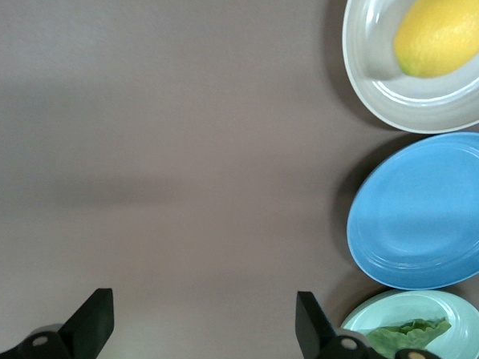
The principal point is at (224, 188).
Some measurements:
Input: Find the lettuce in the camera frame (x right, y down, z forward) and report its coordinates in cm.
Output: (25.5, 19.4, 41.0)
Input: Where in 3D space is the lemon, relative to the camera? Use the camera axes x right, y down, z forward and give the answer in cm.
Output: (16.5, -11.9, 24.0)
